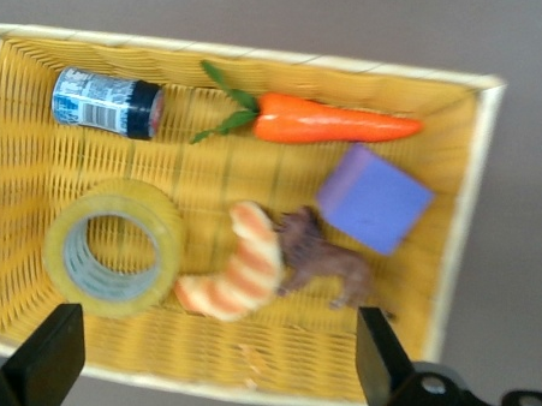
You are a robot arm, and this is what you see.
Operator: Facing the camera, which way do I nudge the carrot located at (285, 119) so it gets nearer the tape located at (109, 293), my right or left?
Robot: Right
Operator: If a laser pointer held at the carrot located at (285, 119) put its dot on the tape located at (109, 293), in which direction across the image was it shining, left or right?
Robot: Left
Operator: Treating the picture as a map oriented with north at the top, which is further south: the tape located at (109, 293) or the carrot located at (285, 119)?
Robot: The tape
